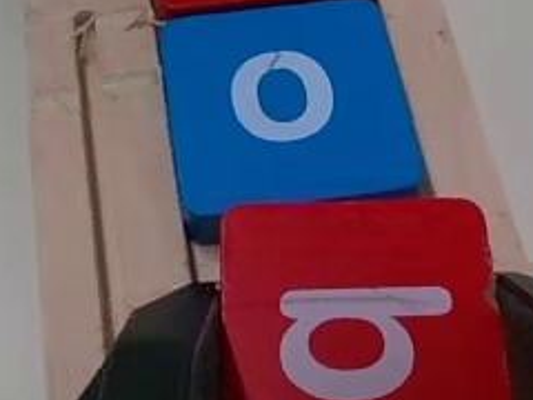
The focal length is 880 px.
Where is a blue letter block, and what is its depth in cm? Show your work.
Pixel: (287, 103)
Endpoints: (172, 135), (401, 82)
Size in the image = sqrt((401 - 172)^2 + (135 - 82)^2) = 235 px
Actual size: about 3.2 cm
Distance from the camera = focal length * actual size / size in the image = 880 * 3.2 / 235 = 12.0 cm
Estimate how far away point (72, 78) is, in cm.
12.7
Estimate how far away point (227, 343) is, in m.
0.093
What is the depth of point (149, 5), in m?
0.130
